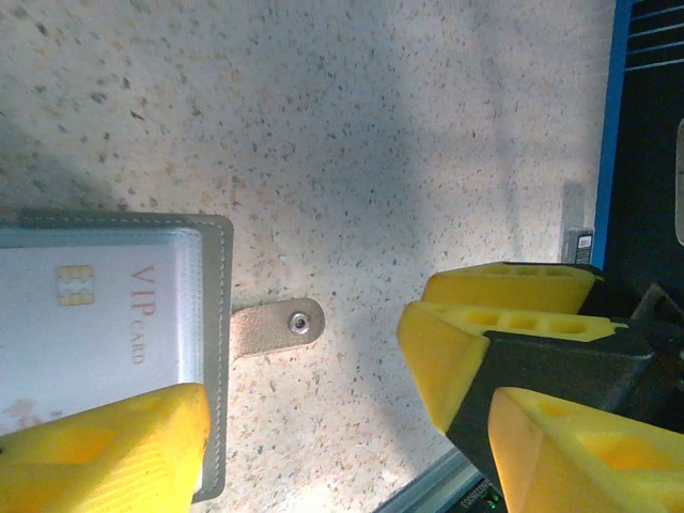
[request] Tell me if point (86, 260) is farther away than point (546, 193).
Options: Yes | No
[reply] No
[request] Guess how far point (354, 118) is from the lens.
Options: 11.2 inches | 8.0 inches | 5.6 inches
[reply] 8.0 inches
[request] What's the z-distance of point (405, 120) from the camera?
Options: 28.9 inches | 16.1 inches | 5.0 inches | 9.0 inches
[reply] 9.0 inches
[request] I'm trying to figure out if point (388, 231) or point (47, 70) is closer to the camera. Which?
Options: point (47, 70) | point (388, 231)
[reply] point (47, 70)
